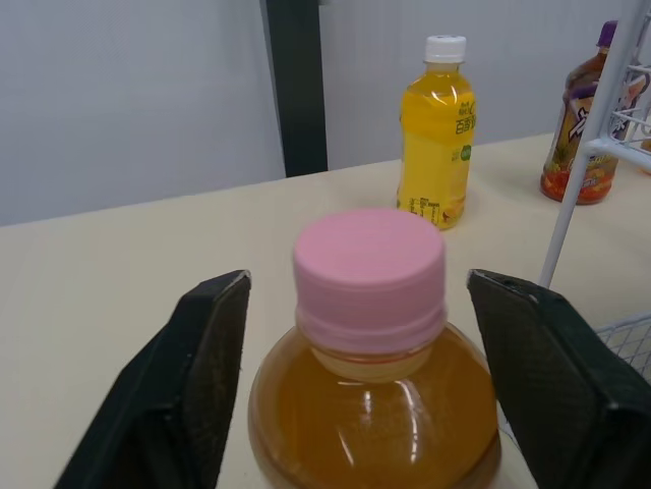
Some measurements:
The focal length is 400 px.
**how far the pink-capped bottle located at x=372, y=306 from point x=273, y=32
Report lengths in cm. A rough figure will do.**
around 55 centimeters

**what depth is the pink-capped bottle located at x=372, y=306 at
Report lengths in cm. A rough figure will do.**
around 7 centimeters

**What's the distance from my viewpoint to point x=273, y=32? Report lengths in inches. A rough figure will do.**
around 21 inches

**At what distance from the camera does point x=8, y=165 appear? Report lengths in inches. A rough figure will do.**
around 21 inches

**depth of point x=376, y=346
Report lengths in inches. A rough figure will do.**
around 3 inches

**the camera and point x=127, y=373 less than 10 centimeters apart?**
yes

